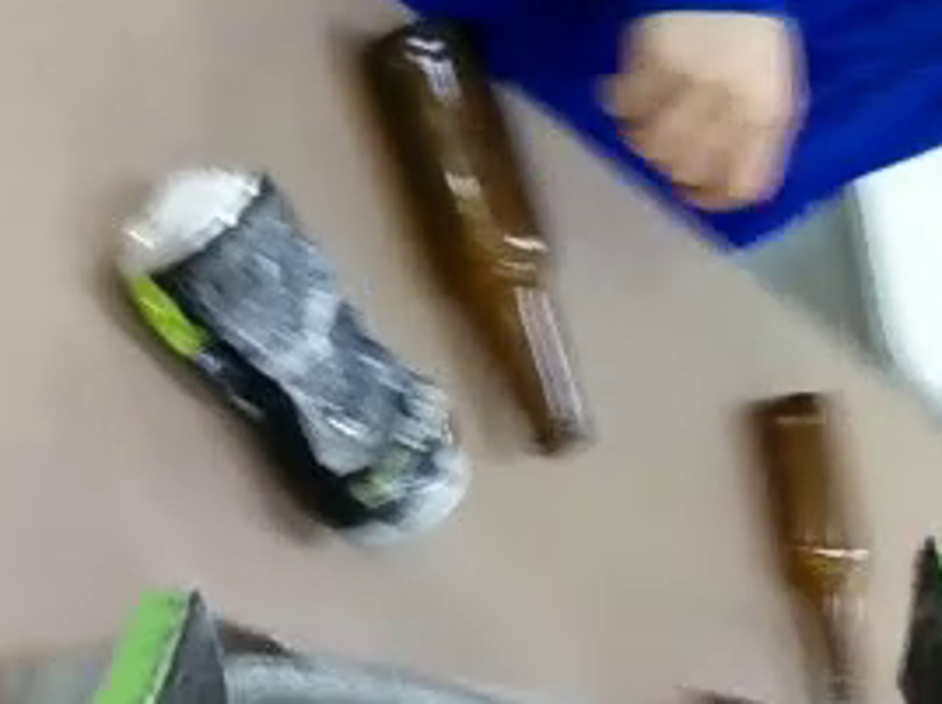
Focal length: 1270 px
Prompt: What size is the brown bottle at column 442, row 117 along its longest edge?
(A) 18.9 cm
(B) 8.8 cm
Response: (A) 18.9 cm

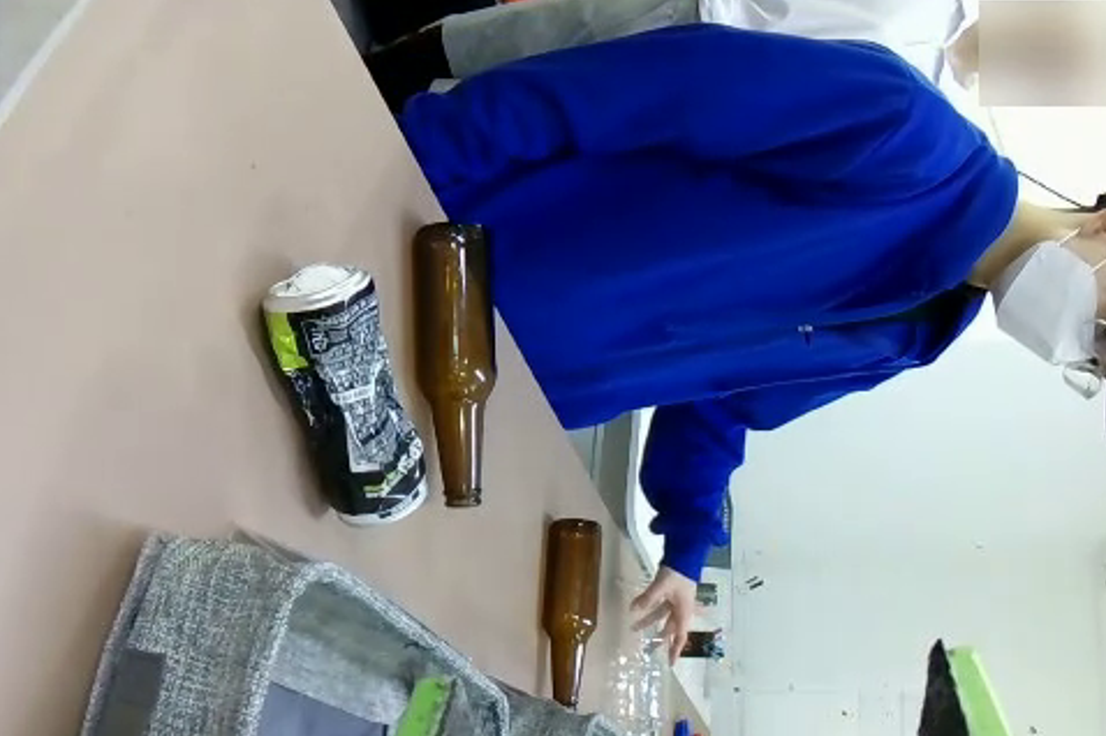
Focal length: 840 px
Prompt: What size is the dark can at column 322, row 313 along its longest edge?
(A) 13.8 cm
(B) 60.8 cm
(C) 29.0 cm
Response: (A) 13.8 cm

